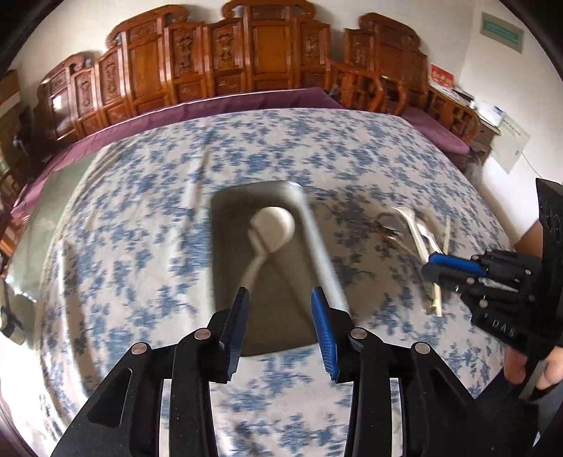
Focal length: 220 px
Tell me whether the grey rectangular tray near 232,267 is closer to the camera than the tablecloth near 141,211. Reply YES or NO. YES.
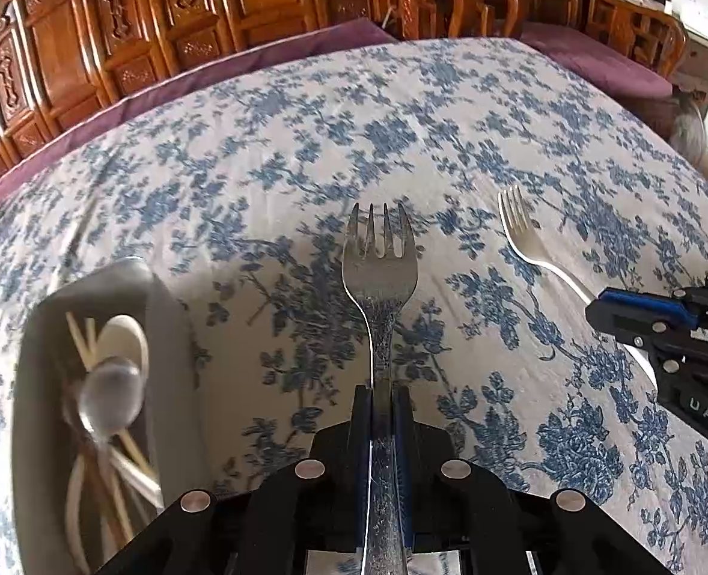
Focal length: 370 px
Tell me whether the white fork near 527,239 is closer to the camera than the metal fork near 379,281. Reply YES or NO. NO.
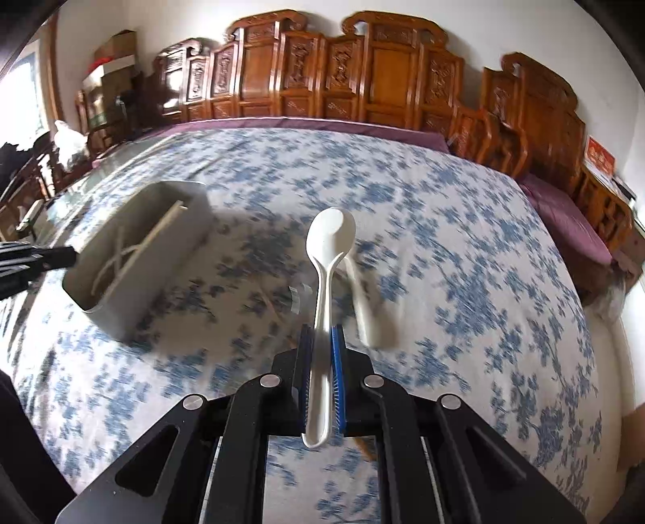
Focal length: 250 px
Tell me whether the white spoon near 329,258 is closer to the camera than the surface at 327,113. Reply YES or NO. YES.
